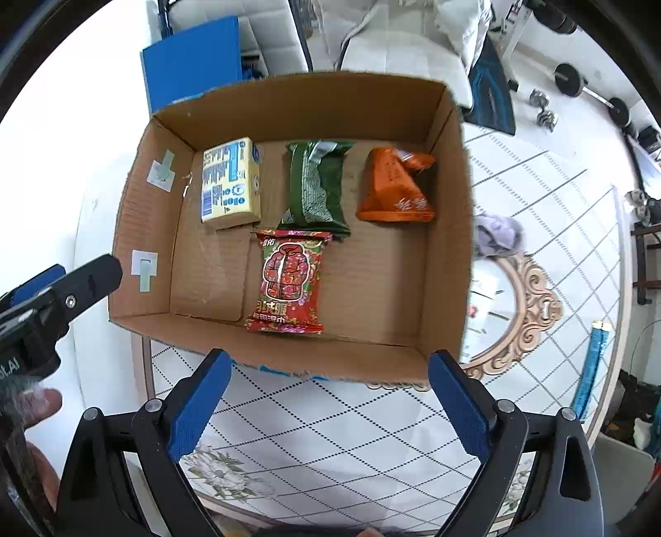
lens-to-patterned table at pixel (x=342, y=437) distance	27.2 cm
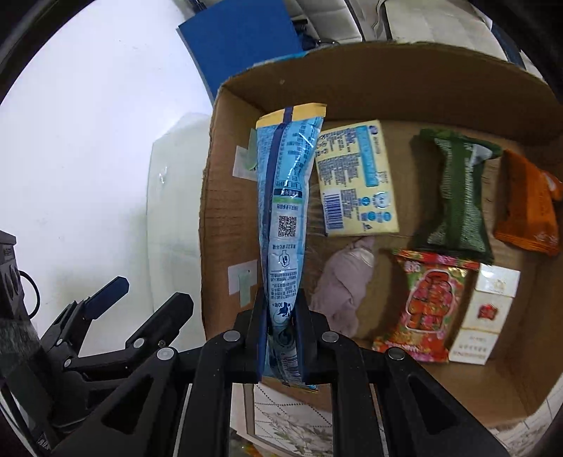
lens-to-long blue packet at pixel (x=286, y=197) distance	9.4 cm
